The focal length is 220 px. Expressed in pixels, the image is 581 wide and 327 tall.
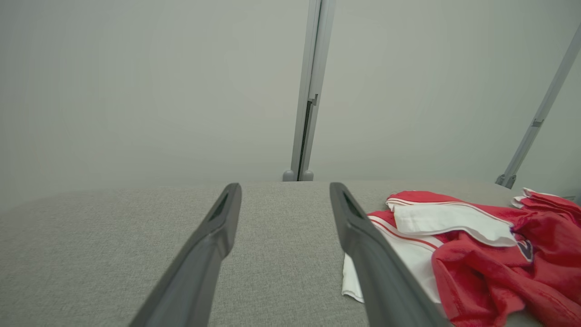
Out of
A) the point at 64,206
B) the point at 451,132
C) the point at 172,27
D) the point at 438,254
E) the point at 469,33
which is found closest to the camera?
the point at 438,254

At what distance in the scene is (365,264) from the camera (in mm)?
69

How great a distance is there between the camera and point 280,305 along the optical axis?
8.18 inches

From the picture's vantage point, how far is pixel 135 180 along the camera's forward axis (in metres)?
0.699

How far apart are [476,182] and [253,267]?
2.007ft

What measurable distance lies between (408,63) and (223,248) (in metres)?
0.830

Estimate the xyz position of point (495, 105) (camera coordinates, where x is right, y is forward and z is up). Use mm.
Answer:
(795, 843, 271)

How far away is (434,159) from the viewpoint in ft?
2.969

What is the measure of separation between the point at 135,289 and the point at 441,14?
95.7 centimetres

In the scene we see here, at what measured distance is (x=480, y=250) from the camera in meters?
0.218

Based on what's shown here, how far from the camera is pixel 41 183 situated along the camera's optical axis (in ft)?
2.089

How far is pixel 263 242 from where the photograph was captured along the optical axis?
0.916ft

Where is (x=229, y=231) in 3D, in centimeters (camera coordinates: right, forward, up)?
(-2.3, 8.5, -2.2)

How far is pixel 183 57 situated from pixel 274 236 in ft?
1.786

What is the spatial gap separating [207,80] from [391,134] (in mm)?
635

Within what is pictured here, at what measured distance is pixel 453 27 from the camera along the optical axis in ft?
2.214

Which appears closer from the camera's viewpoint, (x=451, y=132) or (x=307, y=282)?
(x=307, y=282)

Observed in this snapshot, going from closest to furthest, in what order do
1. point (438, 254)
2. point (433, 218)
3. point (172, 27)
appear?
point (438, 254)
point (433, 218)
point (172, 27)

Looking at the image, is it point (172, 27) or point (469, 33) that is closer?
point (172, 27)

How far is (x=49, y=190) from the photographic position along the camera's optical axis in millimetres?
649

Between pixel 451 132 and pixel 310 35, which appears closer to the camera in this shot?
pixel 310 35

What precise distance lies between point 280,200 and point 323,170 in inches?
18.57

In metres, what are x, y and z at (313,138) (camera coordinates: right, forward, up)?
(0.074, 0.759, 0.122)
